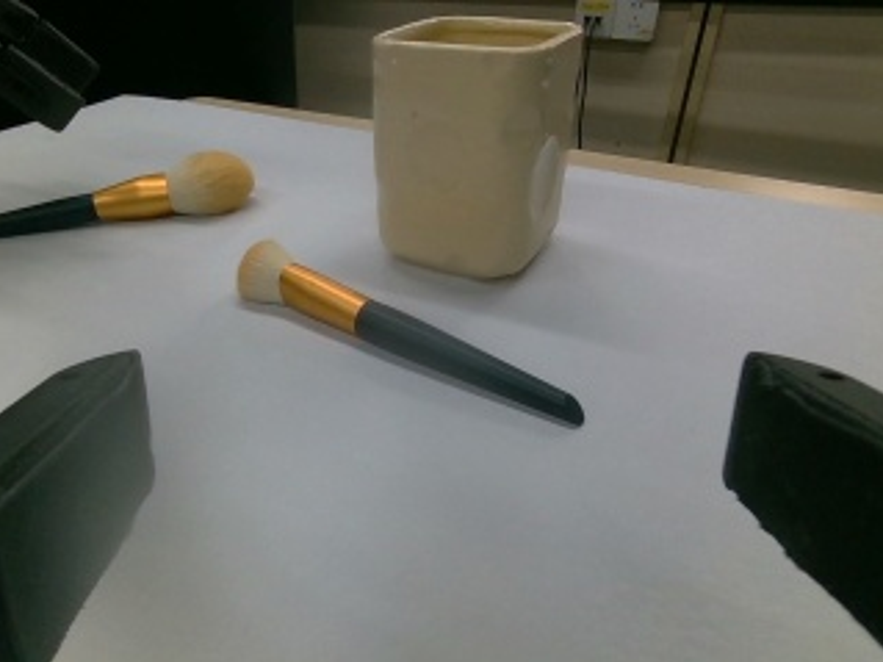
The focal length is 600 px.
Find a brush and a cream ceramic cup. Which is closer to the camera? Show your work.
Brush: pixel (275, 283), depth ~ 27.7 cm
Cream ceramic cup: pixel (471, 76), depth ~ 24.4 cm
Comparison: 24.4 < 27.7
Closer: cream ceramic cup
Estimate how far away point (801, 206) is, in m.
0.364
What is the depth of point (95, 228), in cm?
37.1
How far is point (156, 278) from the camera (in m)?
0.315
